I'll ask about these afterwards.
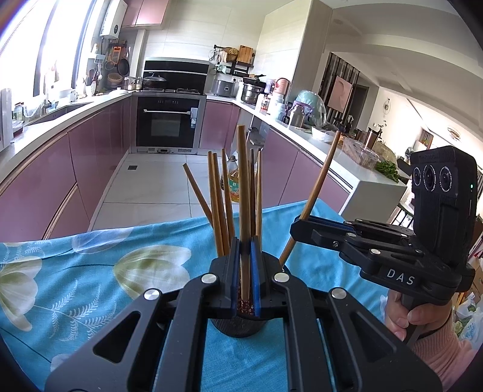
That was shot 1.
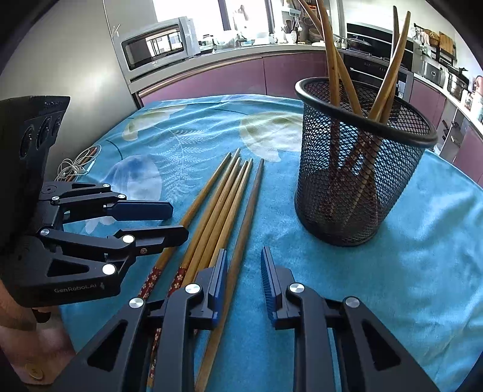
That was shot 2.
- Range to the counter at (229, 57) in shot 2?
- around 25.6 inches
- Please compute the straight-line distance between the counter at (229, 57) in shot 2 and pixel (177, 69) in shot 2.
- around 11.1 inches
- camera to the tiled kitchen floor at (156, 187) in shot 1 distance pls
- around 62.8 inches
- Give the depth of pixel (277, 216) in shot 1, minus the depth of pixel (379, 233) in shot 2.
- 12.2 inches
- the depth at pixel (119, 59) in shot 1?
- around 59.5 inches
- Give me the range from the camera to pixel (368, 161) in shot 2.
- around 2.8 inches
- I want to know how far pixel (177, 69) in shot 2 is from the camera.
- around 20.8 inches
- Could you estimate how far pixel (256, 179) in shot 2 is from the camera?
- around 6.8 inches
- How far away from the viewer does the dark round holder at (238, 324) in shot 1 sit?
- around 6.6 inches
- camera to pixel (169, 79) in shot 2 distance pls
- around 21.1 inches
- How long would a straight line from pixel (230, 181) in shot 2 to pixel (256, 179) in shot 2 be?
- around 1.0 inches
